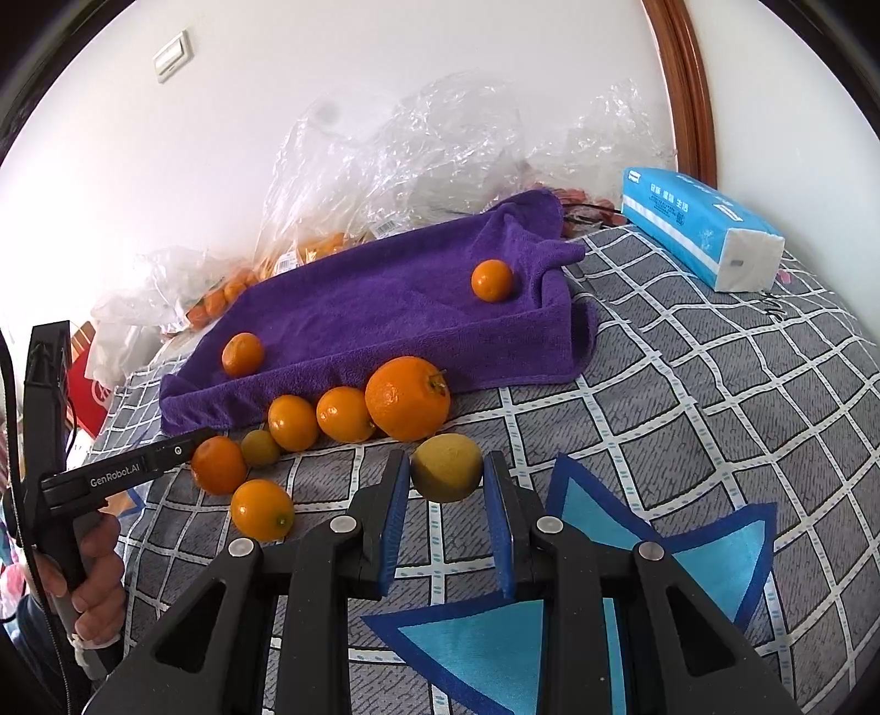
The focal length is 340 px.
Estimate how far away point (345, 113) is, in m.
0.370
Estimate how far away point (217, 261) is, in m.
0.417
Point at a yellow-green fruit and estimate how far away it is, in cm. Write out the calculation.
Location: (447, 462)
Endpoints: (446, 433), (446, 502)
Size in the image = 502 − 433 = 69 px
Actual size ≈ 2.6 cm
Depth = focal length × actual size ÷ size in the image = 340 × 2.6 ÷ 69 = 12.8 cm
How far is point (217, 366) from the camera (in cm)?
28.2
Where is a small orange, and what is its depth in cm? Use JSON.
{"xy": [291, 421], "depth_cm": 18.1}
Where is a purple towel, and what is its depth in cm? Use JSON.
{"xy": [328, 321], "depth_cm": 29.7}
